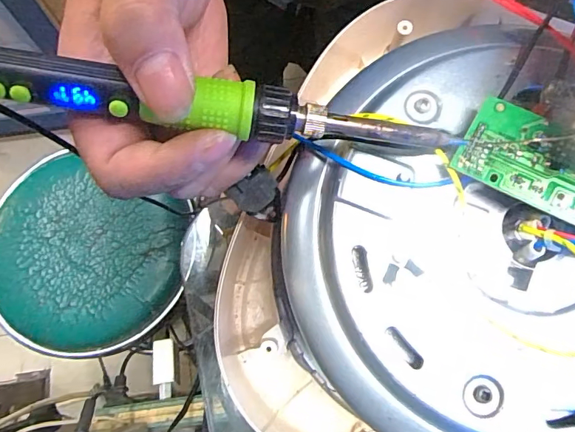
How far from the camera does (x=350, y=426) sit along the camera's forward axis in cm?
30.1

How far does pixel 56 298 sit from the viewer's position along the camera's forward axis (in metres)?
0.642

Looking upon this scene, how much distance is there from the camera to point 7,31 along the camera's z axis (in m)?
0.889

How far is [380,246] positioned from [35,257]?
0.621m

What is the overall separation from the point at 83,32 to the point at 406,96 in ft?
0.449

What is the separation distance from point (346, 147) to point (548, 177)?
8.2cm

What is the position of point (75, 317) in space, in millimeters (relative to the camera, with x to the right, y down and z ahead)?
(-296, 142, 636)

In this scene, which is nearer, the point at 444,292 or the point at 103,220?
the point at 444,292

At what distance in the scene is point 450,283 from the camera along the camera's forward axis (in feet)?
0.625

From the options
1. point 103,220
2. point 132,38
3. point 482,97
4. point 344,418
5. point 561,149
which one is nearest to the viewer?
point 132,38

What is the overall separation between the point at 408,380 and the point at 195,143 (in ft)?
0.409

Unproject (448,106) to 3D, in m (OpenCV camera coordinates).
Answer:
(0.073, -0.049, 0.205)

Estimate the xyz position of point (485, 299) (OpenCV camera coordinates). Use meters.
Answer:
(0.082, 0.035, 0.189)

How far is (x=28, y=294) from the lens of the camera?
64.7 cm

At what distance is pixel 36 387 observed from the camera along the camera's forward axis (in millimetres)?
1132

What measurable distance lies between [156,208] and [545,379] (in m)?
0.584

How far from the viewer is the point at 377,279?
19.1 cm

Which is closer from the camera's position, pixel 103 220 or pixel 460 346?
pixel 460 346

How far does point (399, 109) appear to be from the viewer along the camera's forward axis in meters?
0.206

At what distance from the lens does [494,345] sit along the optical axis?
0.185 metres

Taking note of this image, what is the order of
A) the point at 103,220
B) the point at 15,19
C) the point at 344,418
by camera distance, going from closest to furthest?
the point at 344,418, the point at 103,220, the point at 15,19

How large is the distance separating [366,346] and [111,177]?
120mm

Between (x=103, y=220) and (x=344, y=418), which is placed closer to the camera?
(x=344, y=418)
